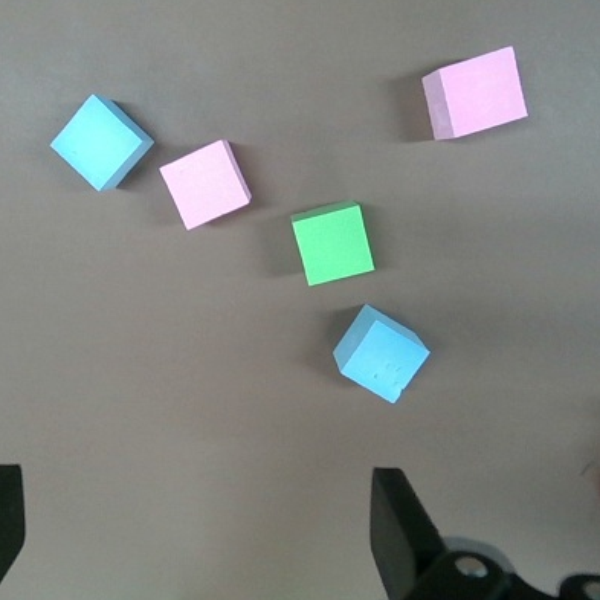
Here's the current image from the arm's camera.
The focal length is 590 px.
If the pink block @ <475, 95> drifted to the right in the image, would it gain clearance from the light blue block @ <101, 142>?
Answer:
Yes.
If you cut out the pink block @ <475, 95> and the light blue block @ <101, 142> and pasted them in a row reversing their left-to-right order, which would be leftmost, the light blue block @ <101, 142> or the pink block @ <475, 95>?
Answer:
The pink block.
